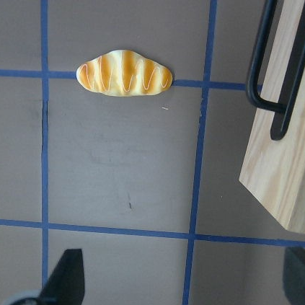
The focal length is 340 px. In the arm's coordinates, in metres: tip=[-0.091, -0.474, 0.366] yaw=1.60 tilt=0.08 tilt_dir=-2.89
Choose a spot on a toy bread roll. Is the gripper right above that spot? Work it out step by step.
Toy bread roll: at (125, 72)
Where the gripper would land: (176, 167)
Error right in the picture ≈ -0.067 m
Error up in the picture ≈ 0.133 m
Picture right, in the arm's axes = (cos(yaw), sin(yaw)) = (cos(1.60), sin(1.60)) = (-0.029, 1.000)
Picture up, in the arm's axes = (-sin(yaw), cos(yaw)) = (-1.000, -0.029)
Move = error right × picture right + error up × picture up = -0.067 × (-0.029, 1.000) + 0.133 × (-1.000, -0.029) = (-0.131, -0.071) m
Target = tip + move = (-0.091, -0.474) + (-0.131, -0.071) = (-0.222, -0.545) m
Length of the move = √((-0.131)² + (-0.071)²) = 0.149 m
Lined up (within 0.02 m)? 0.149 ≥ 0.02, so no
